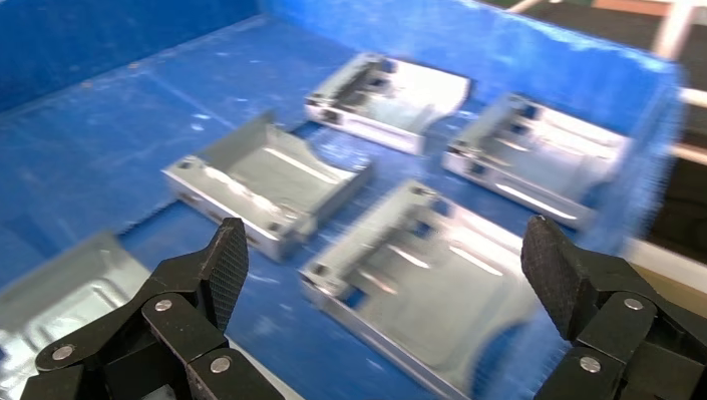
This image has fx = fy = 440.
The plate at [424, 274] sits 270 mm from the camera.
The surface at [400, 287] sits 263 mm from the camera.
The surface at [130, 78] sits 447 mm from the camera.
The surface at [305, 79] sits 453 mm from the camera.
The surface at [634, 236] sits 193 mm from the camera.
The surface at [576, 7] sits 1388 mm from the camera.
